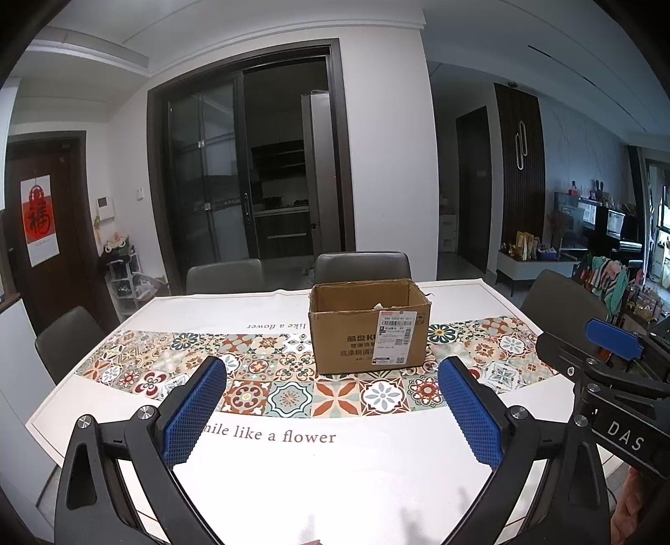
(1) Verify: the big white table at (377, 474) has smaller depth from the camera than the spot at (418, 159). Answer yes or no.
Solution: Yes
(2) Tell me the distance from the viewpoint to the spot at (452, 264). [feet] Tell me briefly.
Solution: 10.6 ft from the camera.
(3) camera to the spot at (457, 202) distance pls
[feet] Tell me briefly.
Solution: 11.5 ft from the camera.
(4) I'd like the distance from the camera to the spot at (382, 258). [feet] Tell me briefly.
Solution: 3.2 ft from the camera.
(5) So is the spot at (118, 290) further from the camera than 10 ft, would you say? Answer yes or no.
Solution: No
